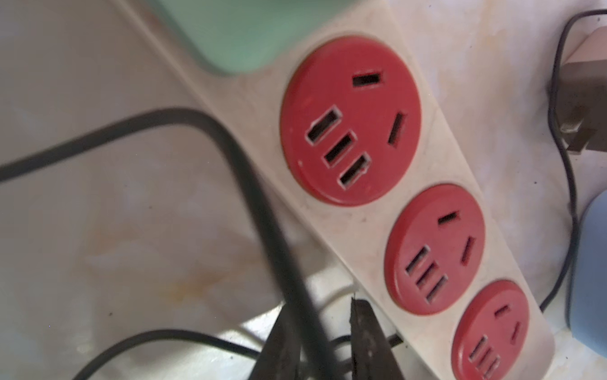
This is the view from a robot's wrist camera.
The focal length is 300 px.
1. what depth is the surface at (391, 267) at
I need it in cm. No need to be exact.
9
2. camera distance: the surface at (265, 334) less than the power strip seen at (251, 102)?
nope
3. If you measured straight from the surface at (265, 334) to the power strip seen at (251, 102) with a ruler, what would you get, in cm? No need to be exact.
8
